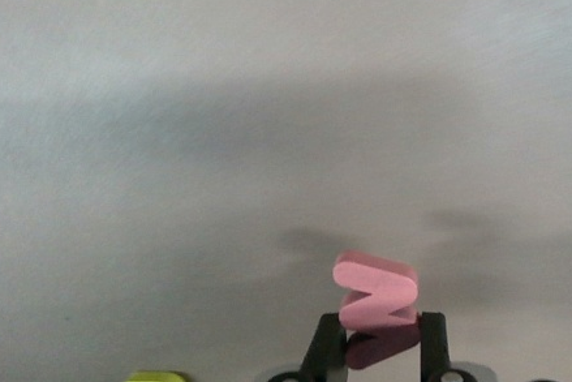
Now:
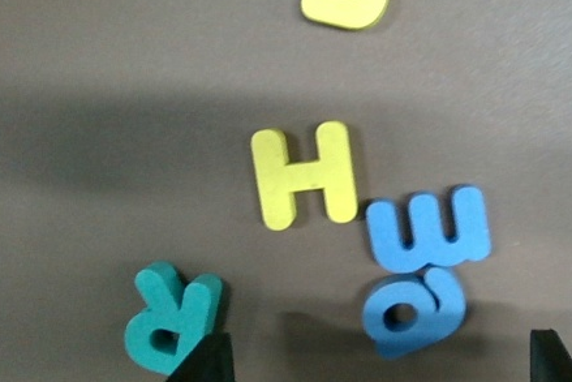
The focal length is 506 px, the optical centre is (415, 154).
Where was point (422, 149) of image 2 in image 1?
out of view
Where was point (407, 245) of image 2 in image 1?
out of view
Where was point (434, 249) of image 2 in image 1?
out of view
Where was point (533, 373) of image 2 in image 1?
on the gripper
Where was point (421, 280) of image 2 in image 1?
out of view
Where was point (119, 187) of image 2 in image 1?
out of view
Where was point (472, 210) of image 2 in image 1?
out of view
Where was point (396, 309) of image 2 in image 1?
out of view
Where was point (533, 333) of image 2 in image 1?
on the gripper
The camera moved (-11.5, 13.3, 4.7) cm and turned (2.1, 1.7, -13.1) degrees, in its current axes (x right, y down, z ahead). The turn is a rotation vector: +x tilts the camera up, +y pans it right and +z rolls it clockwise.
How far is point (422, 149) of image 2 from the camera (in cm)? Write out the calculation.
Same point in image 1: out of view, so can't triangulate
Depth by eye: about 16.3 cm
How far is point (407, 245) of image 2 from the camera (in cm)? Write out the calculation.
Same point in image 1: out of view, so can't triangulate
Depth by eye: about 16.3 cm
